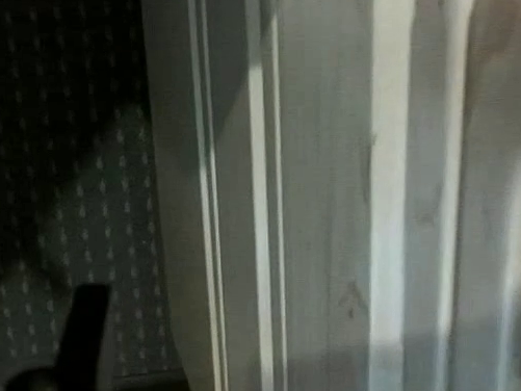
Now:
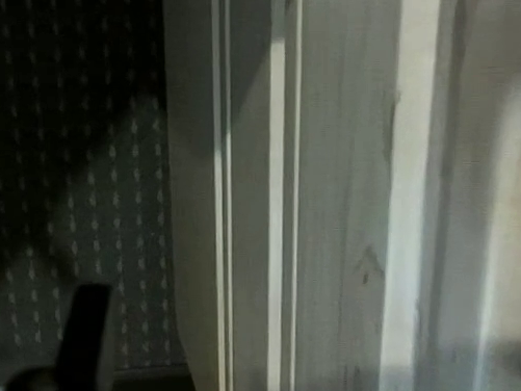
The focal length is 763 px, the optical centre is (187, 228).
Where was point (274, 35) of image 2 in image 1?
[251, 62]
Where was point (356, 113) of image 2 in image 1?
[334, 148]
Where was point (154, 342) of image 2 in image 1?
[150, 349]
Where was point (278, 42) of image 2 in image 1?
[255, 68]
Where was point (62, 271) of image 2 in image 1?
[56, 284]
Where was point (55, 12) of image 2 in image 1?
[35, 27]
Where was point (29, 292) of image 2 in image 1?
[23, 306]
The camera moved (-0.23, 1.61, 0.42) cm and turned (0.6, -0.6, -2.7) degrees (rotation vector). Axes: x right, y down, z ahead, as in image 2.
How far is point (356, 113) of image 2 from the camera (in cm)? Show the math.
Same point in image 1: (334, 148)
Lens distortion: small
Corrected for the turn = (334, 148) rotated by (-0.6, 0.6, 2.7) degrees = (346, 163)
Disparity in y = 163 - 113 = 50 px
Pixels from centre = 163 - 228 = -65 px
Depth = (focal length * move down - pixels from centre * move ahead) / disparity = (763 * 1.61 - (-65) * 0.42) / 50 = (1228.43 - (-27.3)) / 50 = 1255.73 / 50 = 25.1 cm
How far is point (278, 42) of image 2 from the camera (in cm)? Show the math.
Same point in image 1: (255, 68)
Lens distortion: small
Corrected for the turn = (255, 68) rotated by (-0.6, 0.6, 2.7) degrees = (270, 80)
Disparity in y = 80 - 42 = 38 px
Pixels from centre = 80 - 228 = -148 px
Depth = (focal length * move down - pixels from centre * move ahead) / disparity = (763 * 1.61 - (-148) * 0.42) / 38 = (1228.43 - (-62.16)) / 38 = 1290.59 / 38 = 34.0 cm
